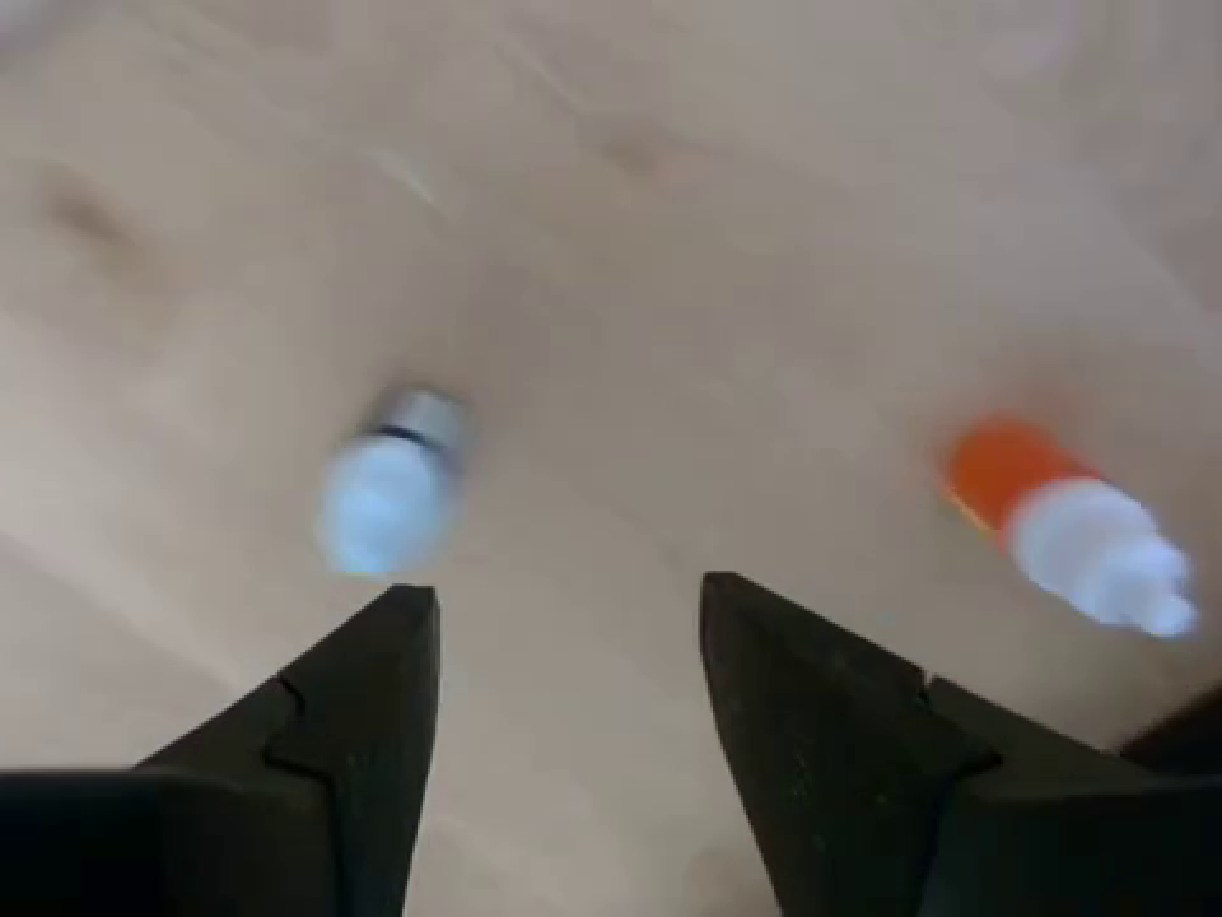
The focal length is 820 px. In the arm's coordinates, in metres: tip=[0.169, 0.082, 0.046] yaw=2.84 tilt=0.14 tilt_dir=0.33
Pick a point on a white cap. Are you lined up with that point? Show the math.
White cap: at (1090, 548)
Spot straight below the gripper: (582, 438)
Gap right in the image ≈ 0.079 m
Gap up in the image ≈ -0.003 m
Image right, in the arm's axes = (cos(yaw), sin(yaw)) = (cos(2.84), sin(2.84)) = (-0.955, 0.297)
Image up, in the arm's axes = (-sin(yaw), cos(yaw)) = (-0.297, -0.955)
Move = gap right · image right + gap up · image up = 0.079 · (-0.955, 0.297) + (-0.003) · (-0.297, -0.955) = (-0.075, 0.026) m
Target = tip + move = (0.169, 0.082) + (-0.075, 0.026) = (0.094, 0.108) m
Distance to move = √((-0.075)² + 0.026²) = 0.079 m
Lined up (within 0.02 m)? 0.079 ≥ 0.02, so no
